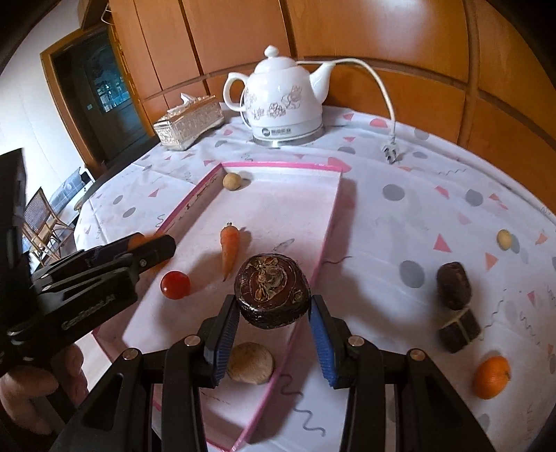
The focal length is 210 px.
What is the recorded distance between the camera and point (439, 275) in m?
0.146

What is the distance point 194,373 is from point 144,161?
0.638 metres

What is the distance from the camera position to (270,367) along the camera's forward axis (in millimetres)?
123

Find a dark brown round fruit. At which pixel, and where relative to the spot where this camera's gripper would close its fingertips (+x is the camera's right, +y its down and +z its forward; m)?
(273, 292), offset (-0.001, -0.010, -0.017)

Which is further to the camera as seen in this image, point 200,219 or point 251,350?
point 200,219

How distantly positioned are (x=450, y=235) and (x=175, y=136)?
0.583 metres

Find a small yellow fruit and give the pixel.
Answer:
[503,239]

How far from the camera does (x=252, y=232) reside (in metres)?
0.239

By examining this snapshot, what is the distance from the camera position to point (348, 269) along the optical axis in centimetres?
18.9

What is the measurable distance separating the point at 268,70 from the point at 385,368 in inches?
16.47

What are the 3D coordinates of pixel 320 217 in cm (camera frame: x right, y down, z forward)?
(5.3, -2.9, 23.4)

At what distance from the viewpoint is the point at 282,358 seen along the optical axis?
12.6cm

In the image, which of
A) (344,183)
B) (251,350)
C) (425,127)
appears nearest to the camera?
(251,350)

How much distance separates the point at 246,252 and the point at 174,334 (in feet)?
0.365

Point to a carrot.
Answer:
(229, 249)

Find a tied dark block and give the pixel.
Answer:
(458,330)

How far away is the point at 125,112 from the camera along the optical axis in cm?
270.0

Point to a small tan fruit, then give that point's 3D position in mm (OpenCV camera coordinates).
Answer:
[231,181], at (-58, -86, 288)

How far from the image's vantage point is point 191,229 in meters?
0.262

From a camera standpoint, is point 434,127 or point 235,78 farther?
point 235,78

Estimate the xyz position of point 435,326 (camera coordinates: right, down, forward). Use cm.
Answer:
(14.2, 7.3, 13.6)

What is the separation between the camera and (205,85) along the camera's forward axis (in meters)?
0.578
